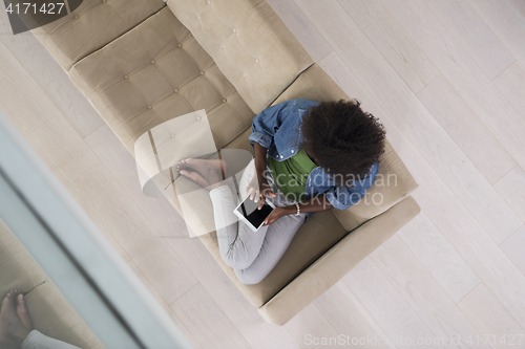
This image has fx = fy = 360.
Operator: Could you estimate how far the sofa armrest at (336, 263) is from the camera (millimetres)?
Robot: 1485 millimetres
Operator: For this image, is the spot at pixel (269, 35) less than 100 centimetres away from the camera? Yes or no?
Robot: no
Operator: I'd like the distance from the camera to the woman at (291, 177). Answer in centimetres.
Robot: 153.9 centimetres
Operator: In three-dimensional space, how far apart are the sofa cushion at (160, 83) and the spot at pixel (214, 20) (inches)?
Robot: 14.6 inches
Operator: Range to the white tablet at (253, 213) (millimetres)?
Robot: 1520 millimetres
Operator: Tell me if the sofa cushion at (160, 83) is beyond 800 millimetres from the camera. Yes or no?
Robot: yes
